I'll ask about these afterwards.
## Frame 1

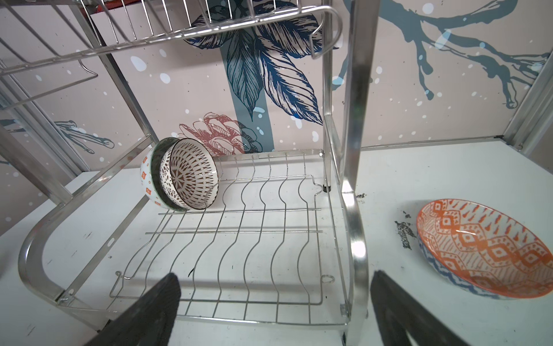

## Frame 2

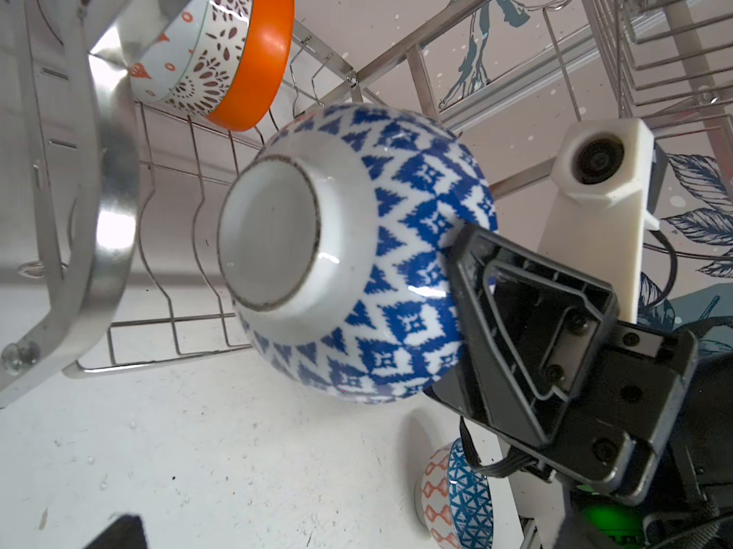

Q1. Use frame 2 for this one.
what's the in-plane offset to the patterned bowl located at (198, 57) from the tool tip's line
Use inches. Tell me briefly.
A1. Go 2.9 inches left and 3.6 inches up.

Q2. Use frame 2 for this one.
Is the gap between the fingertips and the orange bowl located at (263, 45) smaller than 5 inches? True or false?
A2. False

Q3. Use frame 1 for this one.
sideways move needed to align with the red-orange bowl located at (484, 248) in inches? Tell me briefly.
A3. For the red-orange bowl located at (484, 248): 10.8 inches right.

